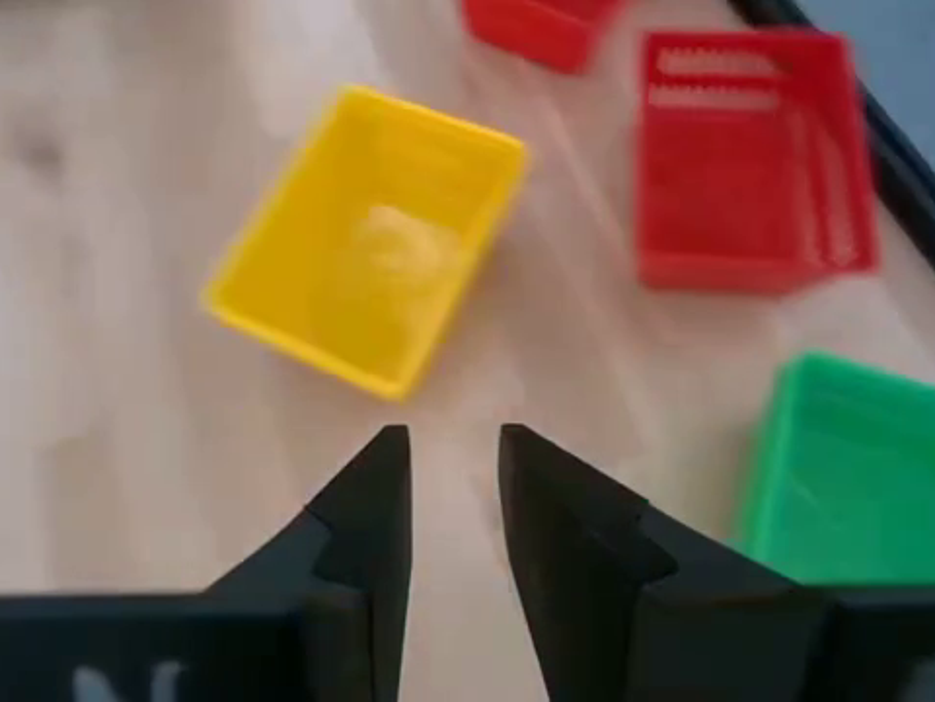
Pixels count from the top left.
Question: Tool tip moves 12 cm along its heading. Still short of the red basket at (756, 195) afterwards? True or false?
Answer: True

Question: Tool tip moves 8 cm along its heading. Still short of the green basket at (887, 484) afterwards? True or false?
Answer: True

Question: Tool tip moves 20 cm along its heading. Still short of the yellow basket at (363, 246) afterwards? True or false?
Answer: True

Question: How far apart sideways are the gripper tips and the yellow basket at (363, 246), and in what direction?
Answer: Left: 0.03 m

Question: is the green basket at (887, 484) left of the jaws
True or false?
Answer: False

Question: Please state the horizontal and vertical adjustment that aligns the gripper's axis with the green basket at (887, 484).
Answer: Right: 0.24 m and down: 0.12 m

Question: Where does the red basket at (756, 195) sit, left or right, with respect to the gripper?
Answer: Right

